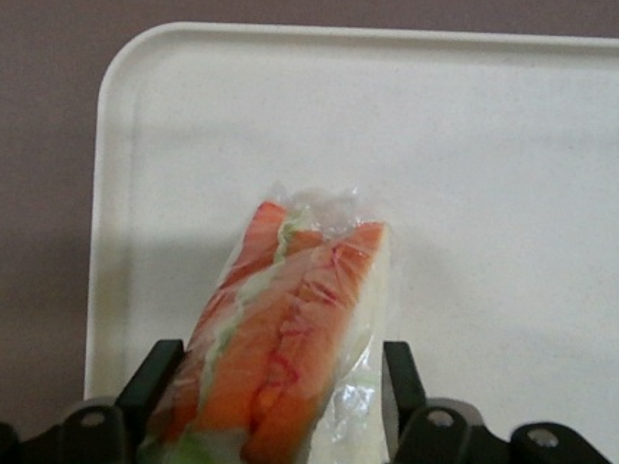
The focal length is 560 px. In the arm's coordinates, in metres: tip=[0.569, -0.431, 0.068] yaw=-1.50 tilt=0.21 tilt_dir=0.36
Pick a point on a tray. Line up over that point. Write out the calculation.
Tray: at (553, 165)
Spot straight below the gripper: (285, 365)
Offset right in the picture ≈ 0.101 m
Offset up in the picture ≈ 0.061 m
Picture right, in the arm's axes = (cos(yaw), sin(yaw)) = (cos(-1.50), sin(-1.50)) = (0.071, -0.997)
Picture up, in the arm's axes = (-sin(yaw), cos(yaw)) = (0.997, 0.071)
Move = offset right * picture right + offset up * picture up = 0.101 * (0.071, -0.997) + 0.061 * (0.997, 0.071) = (0.068, -0.096) m
Target = tip + move = (0.569, -0.431) + (0.068, -0.096) = (0.637, -0.527) m
Length of the move = sqrt(0.068^2 + (-0.096)^2) = 0.118 m
Lined up before moving (within 0.02 m)? 0.118 >= 0.02, so no
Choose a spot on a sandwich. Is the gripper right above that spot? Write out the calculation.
Sandwich: at (296, 325)
Spot straight below the gripper: (285, 365)
Offset right in the picture ≈ 0.005 m
Offset up in the picture ≈ 0.015 m
Picture right, in the arm's axes = (cos(yaw), sin(yaw)) = (cos(-1.50), sin(-1.50)) = (0.071, -0.997)
Picture up, in the arm's axes = (-sin(yaw), cos(yaw)) = (0.997, 0.071)
Move = offset right * picture right + offset up * picture up = 0.005 * (0.071, -0.997) + 0.015 * (0.997, 0.071) = (0.015, -0.004) m
Target = tip + move = (0.569, -0.431) + (0.015, -0.004) = (0.584, -0.435) m
Length of the move = sqrt(0.015^2 + (-0.004)^2) = 0.016 m
Lined up (within 0.02 m)? 0.016 < 0.02, so yes
